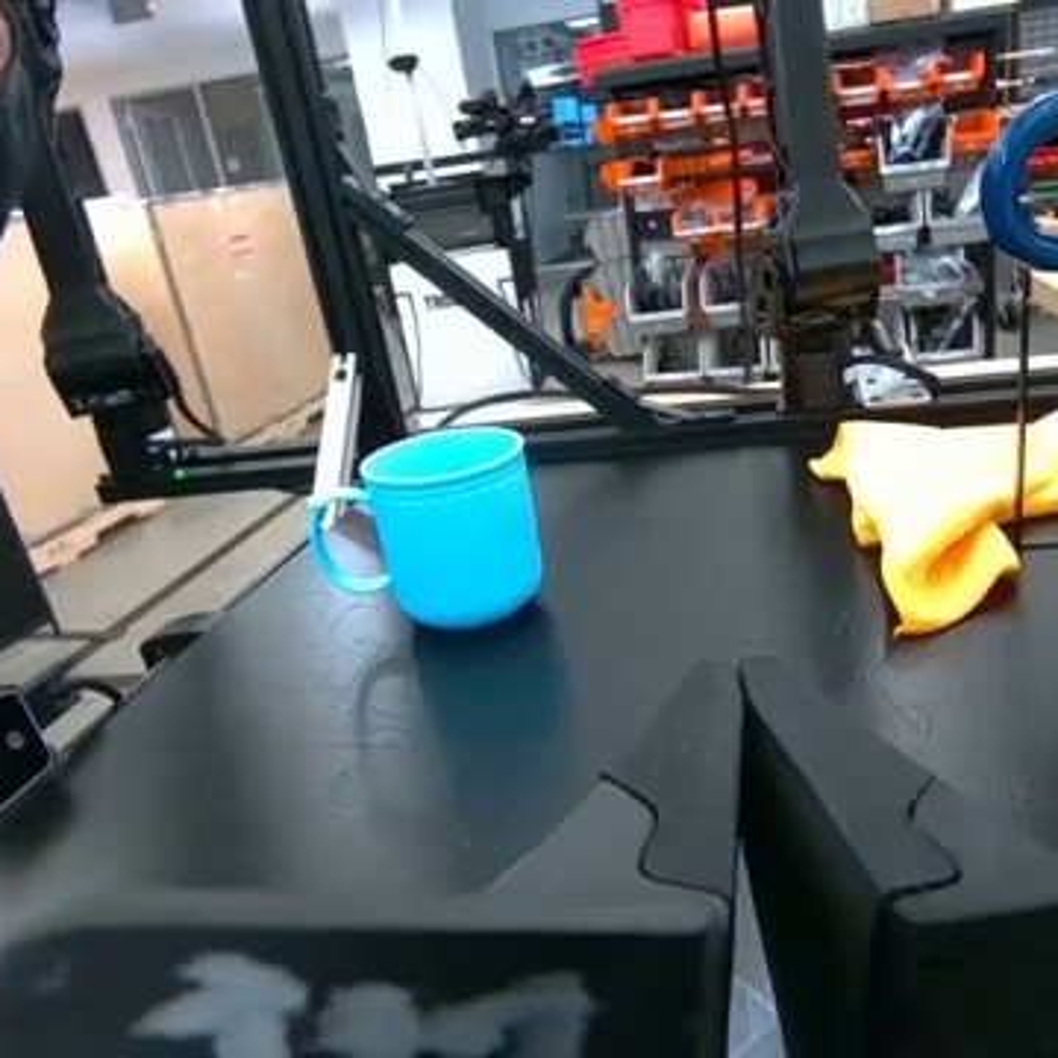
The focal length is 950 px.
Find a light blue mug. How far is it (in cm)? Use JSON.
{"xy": [448, 501], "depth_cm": 48.0}
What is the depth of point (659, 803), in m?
0.069
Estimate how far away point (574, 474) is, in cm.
74.6
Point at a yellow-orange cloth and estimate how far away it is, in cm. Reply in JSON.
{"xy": [924, 474], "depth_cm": 56.1}
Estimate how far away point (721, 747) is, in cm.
7.9
